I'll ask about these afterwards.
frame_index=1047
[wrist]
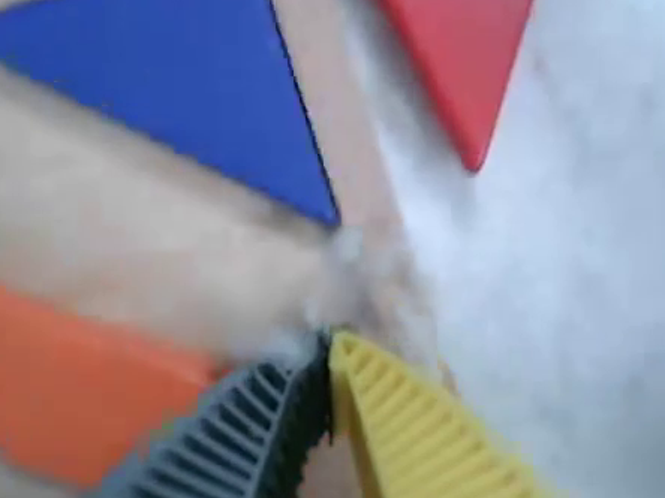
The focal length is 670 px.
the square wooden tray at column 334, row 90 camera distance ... 4.4 in.
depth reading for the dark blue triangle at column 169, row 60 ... 4.3 in.
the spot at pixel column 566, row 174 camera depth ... 4.8 in.
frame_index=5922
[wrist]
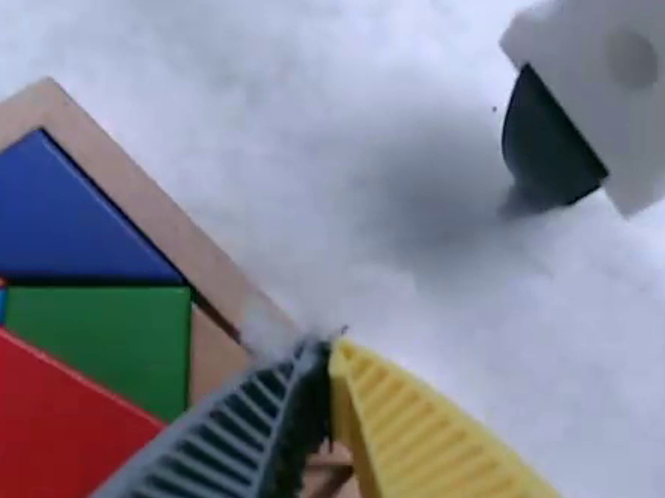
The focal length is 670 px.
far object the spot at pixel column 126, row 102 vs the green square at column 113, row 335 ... The spot at pixel column 126, row 102.
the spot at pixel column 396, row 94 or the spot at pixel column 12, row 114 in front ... The spot at pixel column 12, row 114.
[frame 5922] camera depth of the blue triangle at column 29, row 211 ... 5.7 in.
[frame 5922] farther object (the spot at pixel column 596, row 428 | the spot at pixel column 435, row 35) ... The spot at pixel column 435, row 35.
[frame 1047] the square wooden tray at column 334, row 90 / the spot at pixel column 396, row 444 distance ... 2.3 in.
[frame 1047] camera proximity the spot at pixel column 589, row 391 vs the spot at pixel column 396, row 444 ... The spot at pixel column 396, row 444.
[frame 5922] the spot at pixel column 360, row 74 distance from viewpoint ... 7.0 in.
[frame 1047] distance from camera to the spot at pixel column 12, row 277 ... 4.6 in.
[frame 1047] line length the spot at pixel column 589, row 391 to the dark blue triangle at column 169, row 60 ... 3.8 in.
